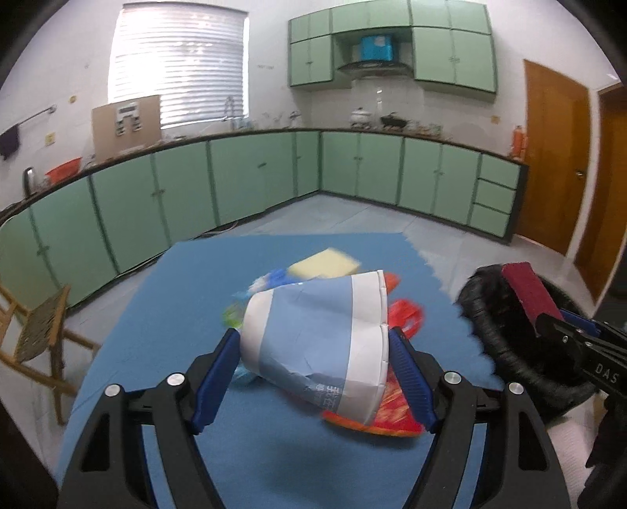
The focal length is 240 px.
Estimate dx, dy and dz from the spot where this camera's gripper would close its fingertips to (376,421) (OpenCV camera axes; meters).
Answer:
(0.055, 0.102, 0.043)

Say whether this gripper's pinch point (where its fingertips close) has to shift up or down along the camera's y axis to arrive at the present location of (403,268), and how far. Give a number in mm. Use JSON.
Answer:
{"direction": "up", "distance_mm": 30}

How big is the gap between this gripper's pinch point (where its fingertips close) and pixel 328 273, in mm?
233

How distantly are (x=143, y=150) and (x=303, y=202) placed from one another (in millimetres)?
1636

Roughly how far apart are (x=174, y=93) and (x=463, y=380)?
2366 millimetres

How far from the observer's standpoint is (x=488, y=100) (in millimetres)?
1423

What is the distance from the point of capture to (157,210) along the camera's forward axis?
1300mm

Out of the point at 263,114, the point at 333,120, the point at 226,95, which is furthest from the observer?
the point at 333,120

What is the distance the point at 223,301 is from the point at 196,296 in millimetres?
53

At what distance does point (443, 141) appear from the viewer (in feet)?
5.39

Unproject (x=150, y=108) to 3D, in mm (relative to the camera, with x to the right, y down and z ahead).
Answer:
(-1134, -1094, 1101)

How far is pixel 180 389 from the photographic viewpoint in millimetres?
60

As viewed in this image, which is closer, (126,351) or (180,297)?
(126,351)

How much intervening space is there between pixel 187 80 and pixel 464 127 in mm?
2698

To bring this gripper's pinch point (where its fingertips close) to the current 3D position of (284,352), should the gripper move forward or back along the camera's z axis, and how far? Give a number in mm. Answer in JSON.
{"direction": "back", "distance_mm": 24}

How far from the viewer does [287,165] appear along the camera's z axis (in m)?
2.12

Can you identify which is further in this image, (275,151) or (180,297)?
(275,151)

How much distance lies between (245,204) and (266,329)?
1.95 m

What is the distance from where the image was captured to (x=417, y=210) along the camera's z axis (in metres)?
2.09

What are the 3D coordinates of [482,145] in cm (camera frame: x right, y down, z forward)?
(172.5, -123.2, 176.6)

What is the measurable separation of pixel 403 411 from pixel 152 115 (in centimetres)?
193.9

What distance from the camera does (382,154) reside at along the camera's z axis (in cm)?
204.2

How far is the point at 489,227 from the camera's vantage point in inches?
66.68

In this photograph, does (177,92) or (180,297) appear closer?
(180,297)

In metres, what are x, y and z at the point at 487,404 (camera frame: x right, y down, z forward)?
(0.058, 0.046, 0.054)

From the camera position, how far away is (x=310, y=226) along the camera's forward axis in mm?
1871

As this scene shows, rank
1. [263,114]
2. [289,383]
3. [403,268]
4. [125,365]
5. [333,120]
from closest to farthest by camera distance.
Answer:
[289,383]
[125,365]
[403,268]
[263,114]
[333,120]
